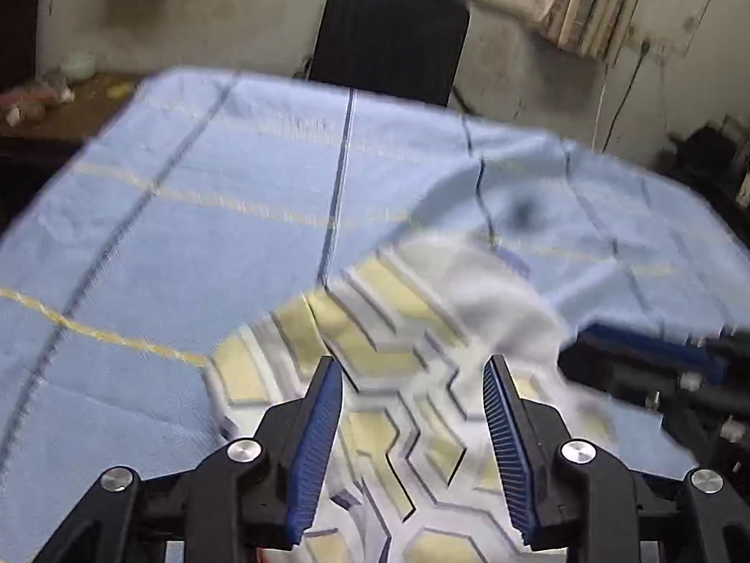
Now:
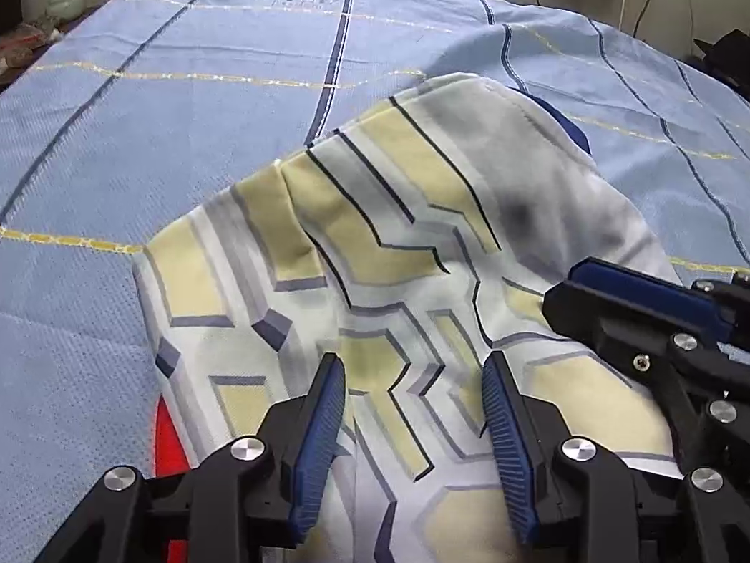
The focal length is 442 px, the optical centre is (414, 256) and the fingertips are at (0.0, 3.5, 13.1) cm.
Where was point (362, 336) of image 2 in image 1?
[366, 413]
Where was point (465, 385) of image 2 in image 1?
[437, 449]
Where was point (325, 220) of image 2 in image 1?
[337, 334]
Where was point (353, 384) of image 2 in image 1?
[360, 447]
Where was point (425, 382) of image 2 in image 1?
[409, 446]
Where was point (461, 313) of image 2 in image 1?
[435, 396]
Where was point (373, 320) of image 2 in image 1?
[373, 402]
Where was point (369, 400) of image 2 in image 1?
[371, 459]
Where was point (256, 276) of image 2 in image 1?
[287, 372]
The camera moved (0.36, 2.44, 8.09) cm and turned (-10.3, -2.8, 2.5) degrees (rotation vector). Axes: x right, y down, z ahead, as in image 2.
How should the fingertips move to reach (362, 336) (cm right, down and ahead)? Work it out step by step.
Same point in image 1: (366, 413)
Lens distortion: too large to triangulate
Depth by eye ≈ 12.4 cm
Right of the camera = (x - centre x) × depth / focal length = (362 - 414) × 12.4 / 442 = -1.5 cm
Down from the camera = (y - centre y) × depth / focal length = (336 - 256) × 12.4 / 442 = 2.2 cm
Offset = (right, down, depth) - fingertips = (-1.5, 2.2, 12.4) - (0.0, 3.5, 13.1) = (-1.5, -1.3, -0.7) cm
Between the fingers? maybe
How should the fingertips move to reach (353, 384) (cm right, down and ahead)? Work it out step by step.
Same point in image 1: (360, 447)
Lens distortion: too large to triangulate
Depth by eye ≈ 11.7 cm
Right of the camera = (x - centre x) × depth / focal length = (353 - 414) × 11.7 / 442 = -1.6 cm
Down from the camera = (y - centre y) × depth / focal length = (384 - 256) × 11.7 / 442 = 3.4 cm
Offset = (right, down, depth) - fingertips = (-1.6, 3.4, 11.7) - (0.0, 3.5, 13.1) = (-1.6, -0.1, -1.4) cm
Between the fingers? yes
